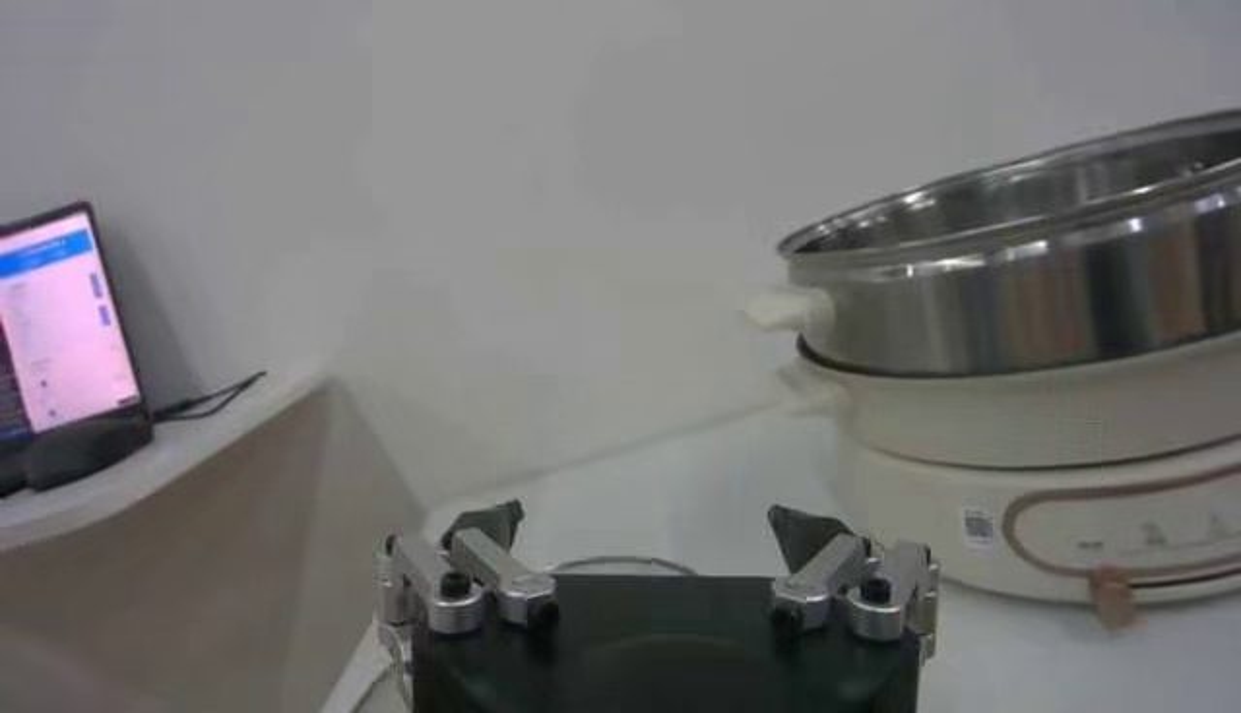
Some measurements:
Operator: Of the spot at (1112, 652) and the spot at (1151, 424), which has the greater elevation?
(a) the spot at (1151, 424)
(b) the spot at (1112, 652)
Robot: a
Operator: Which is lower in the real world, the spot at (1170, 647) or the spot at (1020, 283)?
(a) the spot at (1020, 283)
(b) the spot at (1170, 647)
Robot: b
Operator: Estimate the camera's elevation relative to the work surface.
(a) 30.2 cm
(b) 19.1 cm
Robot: a
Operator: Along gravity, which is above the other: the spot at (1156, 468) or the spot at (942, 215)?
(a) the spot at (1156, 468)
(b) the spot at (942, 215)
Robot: b
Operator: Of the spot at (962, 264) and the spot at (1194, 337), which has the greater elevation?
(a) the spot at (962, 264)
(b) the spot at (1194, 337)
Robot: a
